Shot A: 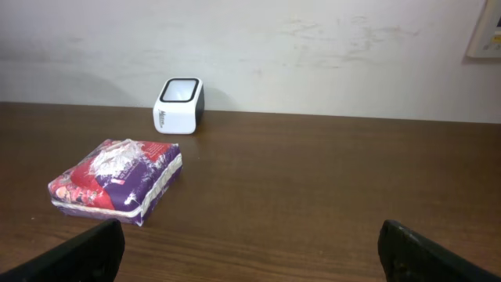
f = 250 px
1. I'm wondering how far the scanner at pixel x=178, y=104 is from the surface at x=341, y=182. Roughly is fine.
34 cm
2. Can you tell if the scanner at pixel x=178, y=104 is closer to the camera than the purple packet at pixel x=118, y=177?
No
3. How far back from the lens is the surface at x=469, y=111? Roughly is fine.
56 cm
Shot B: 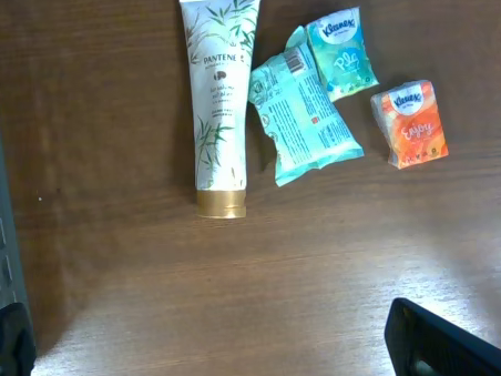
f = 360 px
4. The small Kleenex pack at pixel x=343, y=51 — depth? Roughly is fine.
34 cm
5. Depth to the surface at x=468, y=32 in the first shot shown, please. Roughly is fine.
48 cm
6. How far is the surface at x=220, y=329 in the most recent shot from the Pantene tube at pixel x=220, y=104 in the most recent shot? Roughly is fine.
24 cm
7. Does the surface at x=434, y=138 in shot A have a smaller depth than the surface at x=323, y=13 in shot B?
No
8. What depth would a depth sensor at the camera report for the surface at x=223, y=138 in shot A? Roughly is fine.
52 cm
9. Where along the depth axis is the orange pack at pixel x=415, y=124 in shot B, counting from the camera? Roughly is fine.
36 cm
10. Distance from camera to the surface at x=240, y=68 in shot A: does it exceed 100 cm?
No
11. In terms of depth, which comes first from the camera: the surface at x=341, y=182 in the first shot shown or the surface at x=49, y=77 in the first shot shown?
The surface at x=341, y=182 in the first shot shown
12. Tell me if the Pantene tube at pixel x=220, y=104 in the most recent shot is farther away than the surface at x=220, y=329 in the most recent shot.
No
